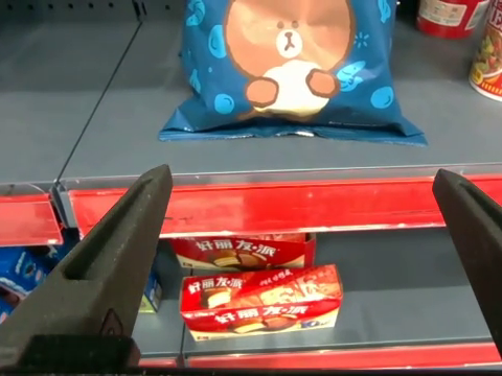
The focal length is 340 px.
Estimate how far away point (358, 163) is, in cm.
26.2
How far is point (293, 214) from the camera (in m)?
0.260
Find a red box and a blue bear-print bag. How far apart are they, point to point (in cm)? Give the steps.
Red box: at (265, 302), depth: about 49.3 cm
Blue bear-print bag: at (286, 57), depth: about 23.2 cm
Gap across the image: about 25.5 cm
Depth gap = 49.3 - 23.2 = 26.1 cm
Straight-line distance = sqrt(gap across the image^2 + depth gap^2) = sqrt(25.5^2 + 26.1^2) = 36.5 cm
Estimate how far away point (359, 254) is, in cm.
67.2
